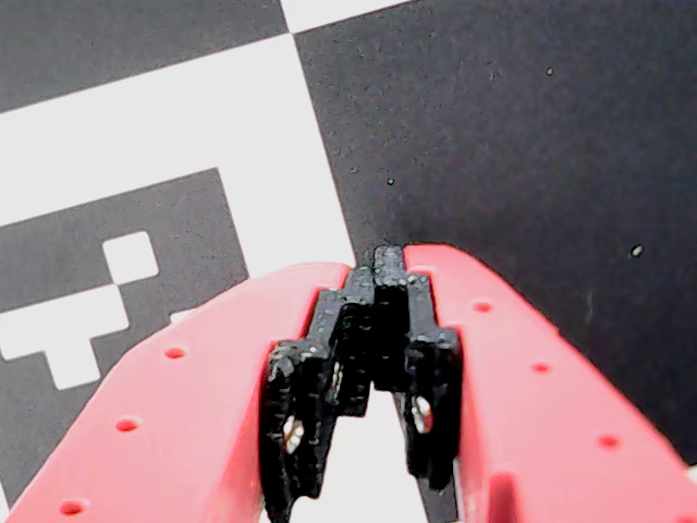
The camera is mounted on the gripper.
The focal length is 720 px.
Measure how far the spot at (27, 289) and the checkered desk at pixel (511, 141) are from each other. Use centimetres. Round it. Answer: ~5 centimetres
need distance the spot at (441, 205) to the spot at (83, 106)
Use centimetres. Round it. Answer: ~4 centimetres
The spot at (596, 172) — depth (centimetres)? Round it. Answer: ~6 centimetres
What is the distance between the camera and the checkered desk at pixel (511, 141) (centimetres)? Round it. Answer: ~7 centimetres
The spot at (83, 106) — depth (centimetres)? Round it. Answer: ~7 centimetres
